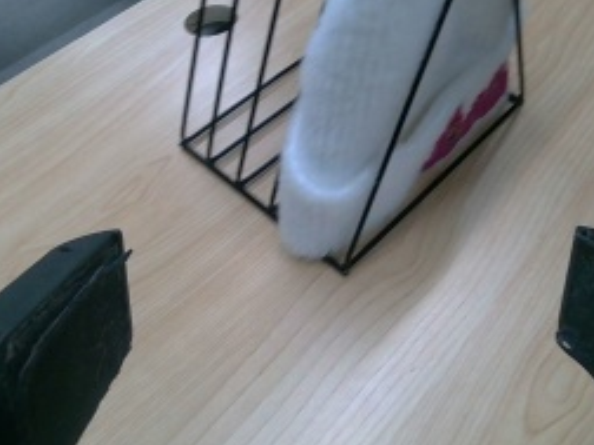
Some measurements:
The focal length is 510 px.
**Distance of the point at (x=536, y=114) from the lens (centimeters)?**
Its depth is about 36.0 centimeters.

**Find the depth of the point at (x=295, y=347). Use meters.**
About 0.274 meters.

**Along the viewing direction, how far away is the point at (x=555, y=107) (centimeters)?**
It's 36.3 centimeters away.

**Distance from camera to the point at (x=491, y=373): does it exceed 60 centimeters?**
No

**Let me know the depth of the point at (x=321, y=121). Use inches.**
Roughly 9.1 inches.

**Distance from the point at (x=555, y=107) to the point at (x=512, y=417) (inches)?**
About 8.9 inches apart.

